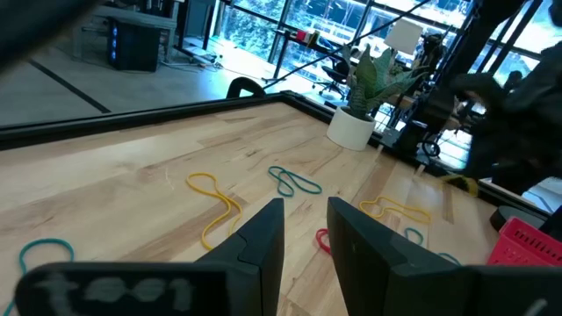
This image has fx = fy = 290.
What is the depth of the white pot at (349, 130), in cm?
66.3
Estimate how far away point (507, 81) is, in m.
0.333
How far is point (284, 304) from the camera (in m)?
0.252
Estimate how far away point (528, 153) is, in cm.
35.0
